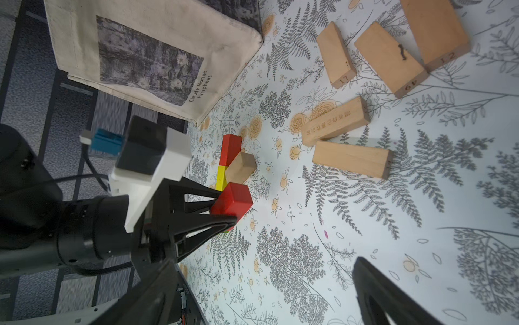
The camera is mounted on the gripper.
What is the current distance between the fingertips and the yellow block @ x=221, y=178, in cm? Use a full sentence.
The yellow block @ x=221, y=178 sits 27.5 centimetres from the gripper's fingertips.
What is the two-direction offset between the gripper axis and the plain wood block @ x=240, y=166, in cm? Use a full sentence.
The in-plane displacement from the gripper axis to the plain wood block @ x=240, y=166 amounts to 3.9 centimetres to the left and 5.6 centimetres down.
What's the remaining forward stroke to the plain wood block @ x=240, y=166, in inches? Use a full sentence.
The fingertips would draw even with the plain wood block @ x=240, y=166 after a forward move of 8.4 inches.
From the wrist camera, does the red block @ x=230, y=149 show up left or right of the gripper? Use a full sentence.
To line up with the red block @ x=230, y=149, the gripper must shift left.
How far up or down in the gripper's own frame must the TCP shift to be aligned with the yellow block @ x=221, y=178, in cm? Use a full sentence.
For the arm to point straight at the yellow block @ x=221, y=178, its up/down shift in the gripper's frame is 9.5 centimetres down.
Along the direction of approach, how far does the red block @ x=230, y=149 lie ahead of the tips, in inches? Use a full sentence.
Along the gripper's pointing direction, the red block @ x=230, y=149 lies ahead of the fingertips by 10.7 inches.
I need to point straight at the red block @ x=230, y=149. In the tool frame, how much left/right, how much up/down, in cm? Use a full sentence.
The alignment correction needed for the red block @ x=230, y=149 in the gripper frame is 6.5 centimetres to the left and 4.9 centimetres down.
